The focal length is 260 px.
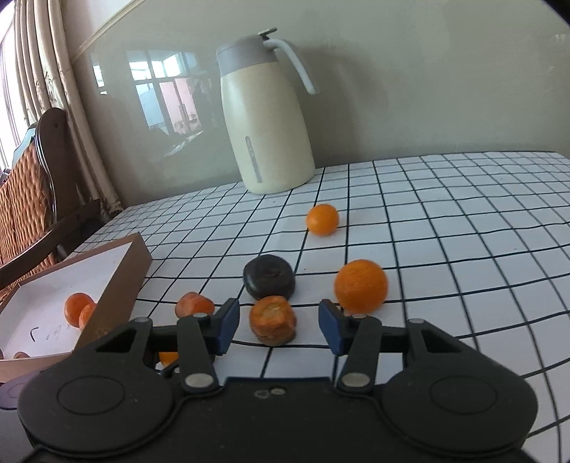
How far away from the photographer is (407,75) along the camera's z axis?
391 millimetres

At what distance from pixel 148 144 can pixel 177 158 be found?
10.3 centimetres

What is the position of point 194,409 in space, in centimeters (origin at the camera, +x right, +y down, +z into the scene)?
(-1.8, 3.6, 4.6)

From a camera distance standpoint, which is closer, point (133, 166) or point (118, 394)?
point (118, 394)

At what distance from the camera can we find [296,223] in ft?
1.09

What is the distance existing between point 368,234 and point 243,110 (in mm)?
273

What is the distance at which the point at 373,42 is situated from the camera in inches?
14.68

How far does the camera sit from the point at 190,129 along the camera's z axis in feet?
1.85

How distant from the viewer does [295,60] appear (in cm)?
33.5

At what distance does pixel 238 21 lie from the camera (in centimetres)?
40.4

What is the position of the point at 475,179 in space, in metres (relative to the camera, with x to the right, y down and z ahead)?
(0.293, -0.093, 0.310)

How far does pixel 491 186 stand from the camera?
11.06 inches

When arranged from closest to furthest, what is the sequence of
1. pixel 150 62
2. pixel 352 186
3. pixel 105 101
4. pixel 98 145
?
pixel 352 186, pixel 150 62, pixel 105 101, pixel 98 145

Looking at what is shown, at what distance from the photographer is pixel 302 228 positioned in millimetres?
320

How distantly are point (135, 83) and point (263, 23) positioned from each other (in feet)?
1.18

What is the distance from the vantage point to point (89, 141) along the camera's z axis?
0.61 metres

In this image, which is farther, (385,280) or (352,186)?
(352,186)

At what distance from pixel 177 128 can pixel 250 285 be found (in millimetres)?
519

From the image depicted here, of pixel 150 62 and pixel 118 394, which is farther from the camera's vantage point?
pixel 150 62

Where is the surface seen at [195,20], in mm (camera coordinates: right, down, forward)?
(-184, -489, 414)

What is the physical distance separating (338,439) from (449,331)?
149 mm

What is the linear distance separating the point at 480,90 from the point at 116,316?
691 mm

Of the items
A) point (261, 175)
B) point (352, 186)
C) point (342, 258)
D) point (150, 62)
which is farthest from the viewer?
point (150, 62)
